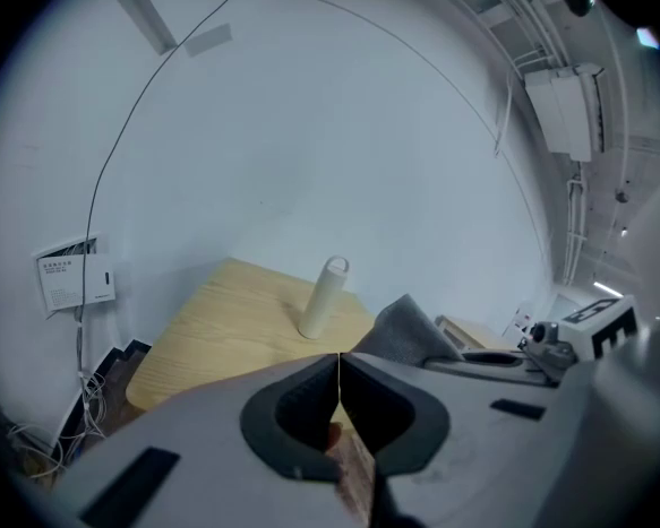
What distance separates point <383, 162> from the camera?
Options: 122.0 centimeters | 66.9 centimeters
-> 66.9 centimeters
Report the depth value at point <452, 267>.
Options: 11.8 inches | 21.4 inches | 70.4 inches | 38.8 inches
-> 38.8 inches
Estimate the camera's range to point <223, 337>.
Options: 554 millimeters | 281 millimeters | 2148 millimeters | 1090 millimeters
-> 281 millimeters
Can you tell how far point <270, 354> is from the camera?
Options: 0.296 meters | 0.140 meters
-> 0.296 meters
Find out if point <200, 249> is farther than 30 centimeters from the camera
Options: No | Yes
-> Yes
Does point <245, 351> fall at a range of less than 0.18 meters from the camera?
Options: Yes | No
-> No
